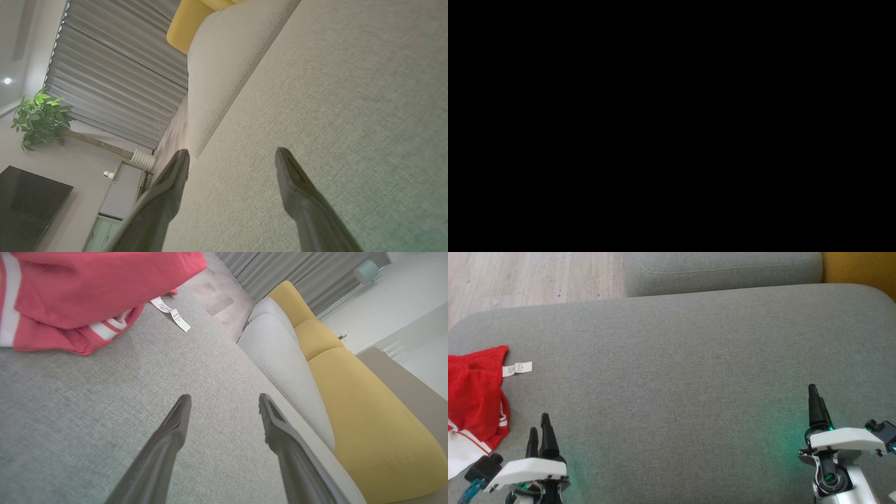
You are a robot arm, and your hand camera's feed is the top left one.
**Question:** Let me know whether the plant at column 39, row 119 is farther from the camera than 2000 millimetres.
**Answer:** Yes.

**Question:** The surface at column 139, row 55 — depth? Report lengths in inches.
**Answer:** 138.0

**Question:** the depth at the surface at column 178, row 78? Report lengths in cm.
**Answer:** 373.5

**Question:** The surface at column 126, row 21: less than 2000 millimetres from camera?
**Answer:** No.

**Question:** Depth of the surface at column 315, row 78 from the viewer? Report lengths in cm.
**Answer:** 21.3

